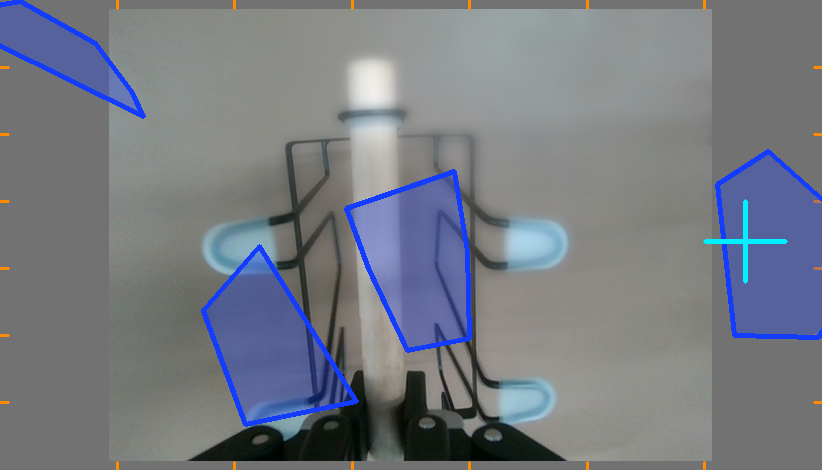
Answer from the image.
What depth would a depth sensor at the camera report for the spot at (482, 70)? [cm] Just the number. 36.2
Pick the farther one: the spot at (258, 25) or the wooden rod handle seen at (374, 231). spot at (258, 25)
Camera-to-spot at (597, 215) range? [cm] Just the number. 41.1
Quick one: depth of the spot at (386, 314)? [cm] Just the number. 12.4
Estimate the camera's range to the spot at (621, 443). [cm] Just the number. 51.4
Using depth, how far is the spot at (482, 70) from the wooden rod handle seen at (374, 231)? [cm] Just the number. 29.7
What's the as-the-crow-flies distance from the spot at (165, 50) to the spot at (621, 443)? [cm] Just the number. 68.8
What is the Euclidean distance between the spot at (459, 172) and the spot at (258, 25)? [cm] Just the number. 22.2
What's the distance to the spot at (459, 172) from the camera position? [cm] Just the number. 39.1
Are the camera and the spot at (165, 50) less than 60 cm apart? Yes.
